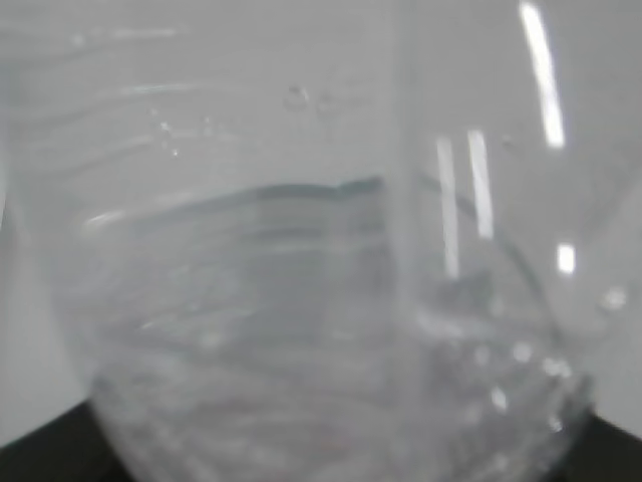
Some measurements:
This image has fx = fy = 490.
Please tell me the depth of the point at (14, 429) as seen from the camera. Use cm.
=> The camera is 38 cm from the point at (14, 429).
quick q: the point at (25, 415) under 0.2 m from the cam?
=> No.
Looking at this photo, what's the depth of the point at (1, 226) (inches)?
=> Maybe 16 in.
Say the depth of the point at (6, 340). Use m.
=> The point at (6, 340) sits about 0.40 m away.
